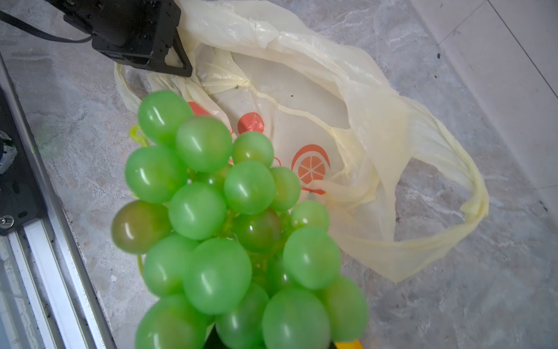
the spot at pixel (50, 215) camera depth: 0.264 metres
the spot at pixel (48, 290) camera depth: 0.247 metres
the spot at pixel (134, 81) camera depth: 0.318 metres
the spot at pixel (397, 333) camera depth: 0.290 metres
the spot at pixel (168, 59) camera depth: 0.258 metres
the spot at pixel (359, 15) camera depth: 0.411 metres
